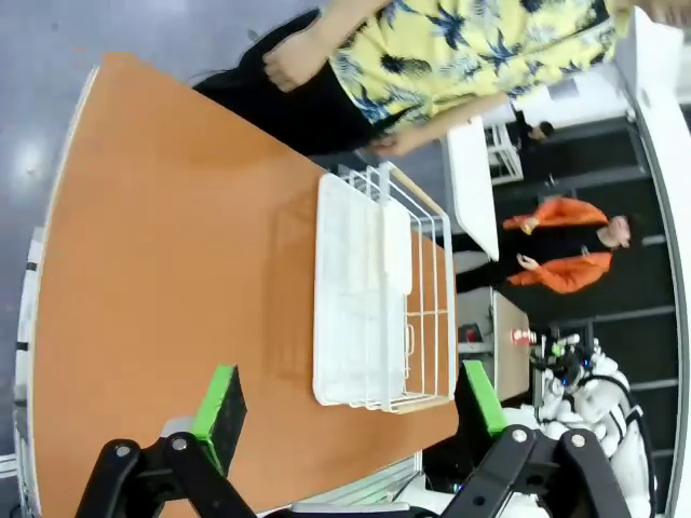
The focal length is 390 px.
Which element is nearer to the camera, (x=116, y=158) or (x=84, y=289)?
(x=84, y=289)

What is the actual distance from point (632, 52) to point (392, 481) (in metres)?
4.896

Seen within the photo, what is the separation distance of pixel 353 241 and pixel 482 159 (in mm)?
1348

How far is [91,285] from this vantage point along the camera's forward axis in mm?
351

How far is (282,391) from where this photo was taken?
56.9 cm

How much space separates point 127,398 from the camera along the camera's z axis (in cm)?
36.6

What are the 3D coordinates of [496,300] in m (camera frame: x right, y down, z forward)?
(0.843, 0.199, 2.071)

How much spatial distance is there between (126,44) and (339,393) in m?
1.482

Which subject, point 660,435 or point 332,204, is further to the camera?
point 660,435

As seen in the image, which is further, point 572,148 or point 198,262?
point 572,148

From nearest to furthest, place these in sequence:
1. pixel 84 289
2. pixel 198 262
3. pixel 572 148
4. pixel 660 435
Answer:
pixel 84 289, pixel 198 262, pixel 660 435, pixel 572 148

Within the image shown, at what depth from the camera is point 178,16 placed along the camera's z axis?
1411 millimetres

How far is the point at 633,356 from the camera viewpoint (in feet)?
12.506

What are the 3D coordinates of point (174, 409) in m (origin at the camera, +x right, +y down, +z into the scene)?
(-0.202, 0.172, 0.413)

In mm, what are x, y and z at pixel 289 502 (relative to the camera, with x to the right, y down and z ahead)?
(-87, 375, 536)

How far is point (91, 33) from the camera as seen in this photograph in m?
1.061

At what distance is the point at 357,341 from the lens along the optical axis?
2.449 feet

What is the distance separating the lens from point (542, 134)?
4367mm

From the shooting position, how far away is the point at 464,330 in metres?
2.525

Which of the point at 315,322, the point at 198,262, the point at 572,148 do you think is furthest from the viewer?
the point at 572,148

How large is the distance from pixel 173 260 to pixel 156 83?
0.237 meters

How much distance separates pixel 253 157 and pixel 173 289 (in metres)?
0.251

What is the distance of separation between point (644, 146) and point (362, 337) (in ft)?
17.259
